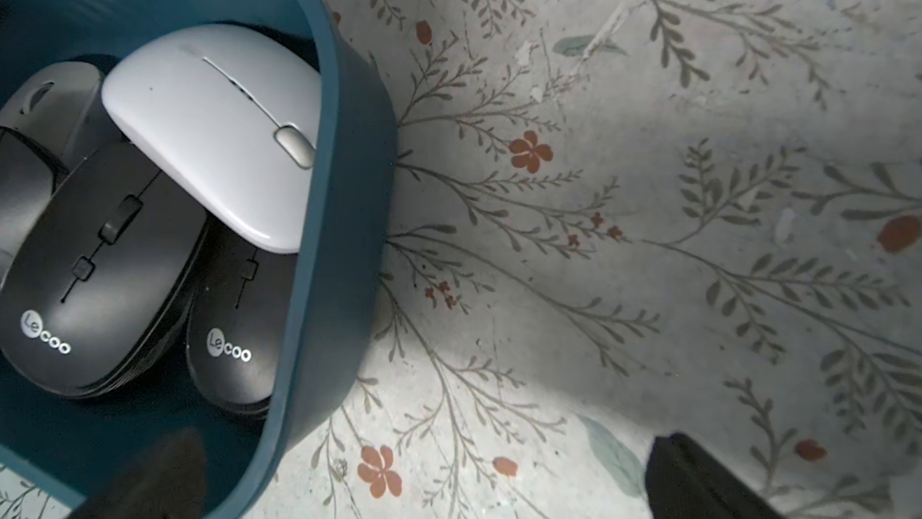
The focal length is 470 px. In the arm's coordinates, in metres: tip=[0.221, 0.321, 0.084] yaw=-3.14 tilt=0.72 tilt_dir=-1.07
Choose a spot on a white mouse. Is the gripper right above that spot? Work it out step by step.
White mouse: at (215, 126)
Going straight down, the gripper lands at: (514, 380)
Gap right in the picture ≈ -0.078 m
Gap up in the picture ≈ 0.076 m
Picture right, in the arm's axes = (cos(yaw), sin(yaw)) = (cos(-3.14), sin(-3.14)) = (-1.000, -0.002)
Picture up, in the arm's axes = (-sin(yaw), cos(yaw)) = (0.002, -1.000)
Move = gap right × picture right + gap up × picture up = -0.078 × (-1.000, -0.002) + 0.076 × (0.002, -1.000) = (0.078, -0.076) m
Target = tip + move = (0.221, 0.321) + (0.078, -0.076) = (0.299, 0.245) m
Distance to move = √(0.078² + (-0.076)²) = 0.109 m
Lined up (within 0.02 m)? 0.109 ≥ 0.02, so no
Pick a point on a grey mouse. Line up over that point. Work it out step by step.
Grey mouse: at (50, 97)
Going straight down, the gripper lands at: (514, 380)
Gap right in the picture ≈ -0.196 m
Gap up in the picture ≈ 0.104 m
Picture right, in the arm's axes = (cos(yaw), sin(yaw)) = (cos(-3.14), sin(-3.14)) = (-1.000, -0.002)
Picture up, in the arm's axes = (-sin(yaw), cos(yaw)) = (0.002, -1.000)
Move = gap right × picture right + gap up × picture up = -0.196 × (-1.000, -0.002) + 0.104 × (0.002, -1.000) = (0.196, -0.104) m
Target = tip + move = (0.221, 0.321) + (0.196, -0.104) = (0.417, 0.217) m
Distance to move = √(0.196² + (-0.104)²) = 0.222 m
Lined up already (within 0.02 m)? 0.222 ≥ 0.02, so no
